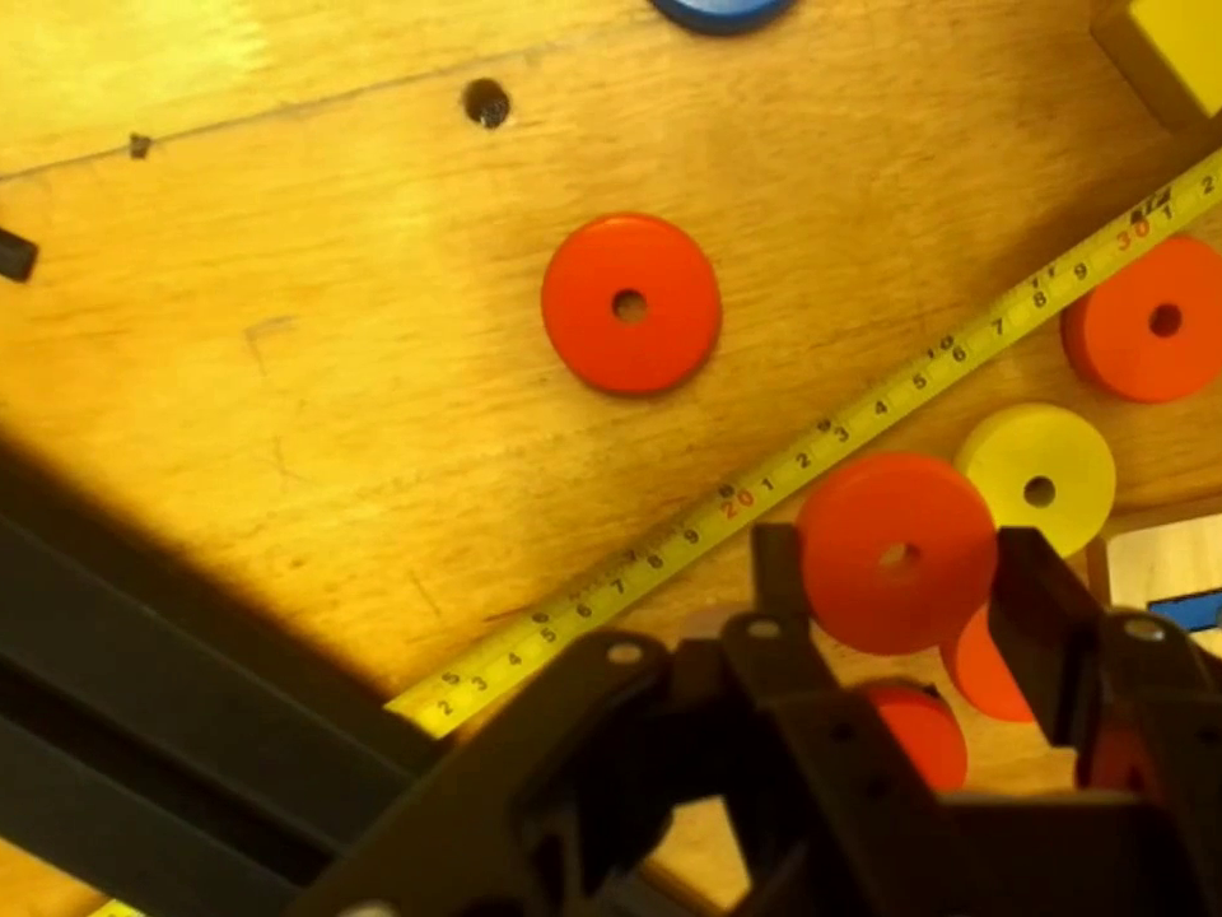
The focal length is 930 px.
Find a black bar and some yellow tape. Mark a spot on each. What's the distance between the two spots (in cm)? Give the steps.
Black bar: at (143, 661), depth ≈ 18.5 cm
Yellow tape: at (878, 408), depth ≈ 19.9 cm
Offset across the image ≈ 15.6 cm
Depth offset = 19.9 - 18.5 = 1.4 cm
Distance = √(offset across the image² + depth offset²) = √(15.6² + 1.4²) = 15.7 cm
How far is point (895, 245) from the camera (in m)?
0.201
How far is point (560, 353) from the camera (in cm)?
19.4
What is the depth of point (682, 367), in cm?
19.4
